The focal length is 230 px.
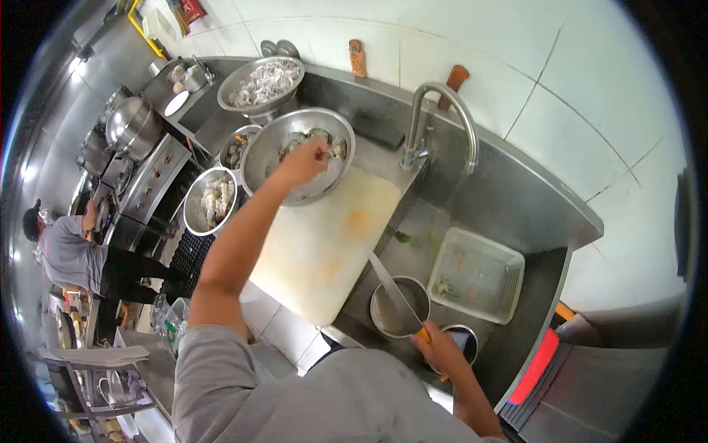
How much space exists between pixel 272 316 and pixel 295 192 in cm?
103.3

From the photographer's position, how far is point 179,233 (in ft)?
5.266

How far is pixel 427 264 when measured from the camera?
758 mm

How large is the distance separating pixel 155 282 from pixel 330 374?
7.470ft

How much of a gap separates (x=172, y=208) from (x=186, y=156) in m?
0.530

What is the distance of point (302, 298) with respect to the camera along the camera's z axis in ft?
1.674

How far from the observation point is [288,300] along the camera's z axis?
512mm

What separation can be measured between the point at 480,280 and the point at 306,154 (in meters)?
0.722

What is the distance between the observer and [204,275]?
0.277 meters

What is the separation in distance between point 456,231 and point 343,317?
530 millimetres

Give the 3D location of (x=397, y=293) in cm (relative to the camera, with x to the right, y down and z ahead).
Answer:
(10.4, 14.3, 44.8)

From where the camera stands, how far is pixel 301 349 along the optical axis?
1.262 m

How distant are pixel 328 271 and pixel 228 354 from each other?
13.48 inches

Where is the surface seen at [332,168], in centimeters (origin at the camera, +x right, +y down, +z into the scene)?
(-3.5, -14.3, 57.0)

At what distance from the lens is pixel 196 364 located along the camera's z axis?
6.53 inches

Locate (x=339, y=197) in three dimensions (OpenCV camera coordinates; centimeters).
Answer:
(-1.9, -6.9, 58.4)

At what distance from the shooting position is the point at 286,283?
1.727 feet

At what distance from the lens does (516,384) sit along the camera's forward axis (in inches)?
13.81
